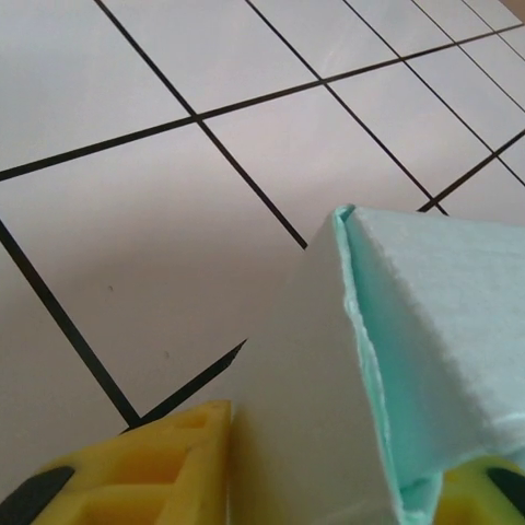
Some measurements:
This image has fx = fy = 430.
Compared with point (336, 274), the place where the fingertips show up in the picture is lower.
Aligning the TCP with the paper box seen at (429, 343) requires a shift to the right.
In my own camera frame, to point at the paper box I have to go up.
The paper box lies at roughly 51 mm from the camera.
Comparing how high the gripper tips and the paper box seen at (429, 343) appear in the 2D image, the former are lower.
